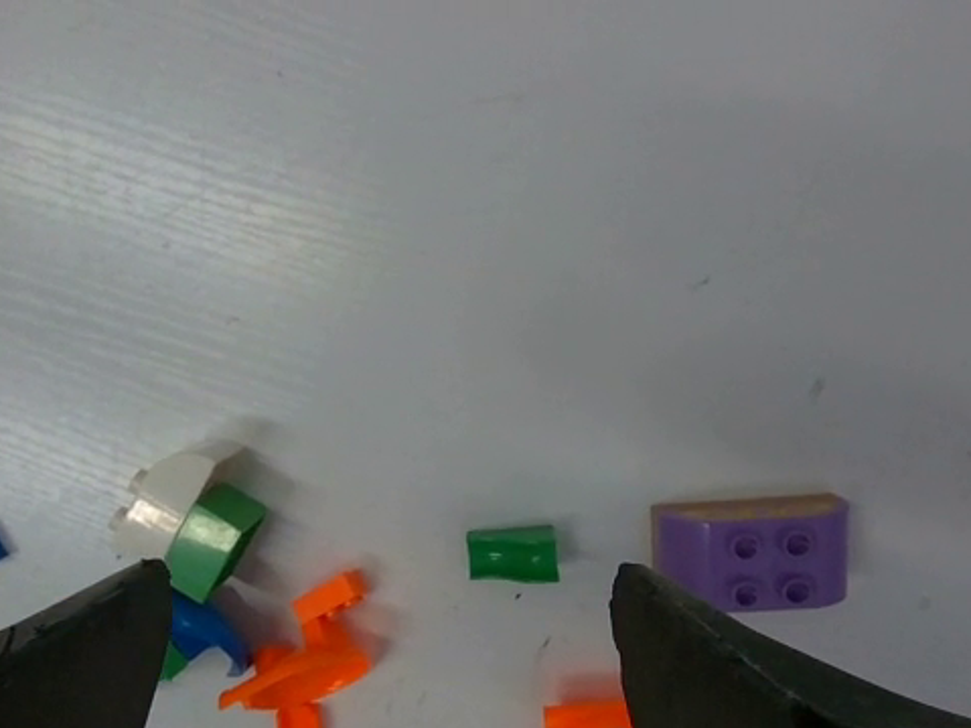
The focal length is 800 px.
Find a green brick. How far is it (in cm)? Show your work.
Pixel: (217, 532)
Edge pixels: (182, 590), (241, 491)
Size in pixels = sqrt((241 - 182)**2 + (590 - 491)**2) = 115 px
True size ~ 4.1 cm
Distance = focal length * true size / size in pixels = 800 * 4.1 / 115 = 28.5 cm
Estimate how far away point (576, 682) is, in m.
0.30
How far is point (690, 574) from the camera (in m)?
0.26
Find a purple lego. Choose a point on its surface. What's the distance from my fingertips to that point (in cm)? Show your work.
Where the fingertips would meet: at (386, 580), depth ~ 14.9 cm
Purple lego: at (767, 552), depth ~ 25.6 cm
Forward = object depth - fingertip depth = 25.6 - 14.9 = 10.7 cm
Right of the fingertips ~ 11.9 cm
Down from the fingertips ~ 0.4 cm
Total distance = sqrt(forward**2 + right**2 + down**2) = sqrt(10.7**2 + 11.9**2 + 0.4**2) = 16.0 cm
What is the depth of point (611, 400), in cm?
27.9
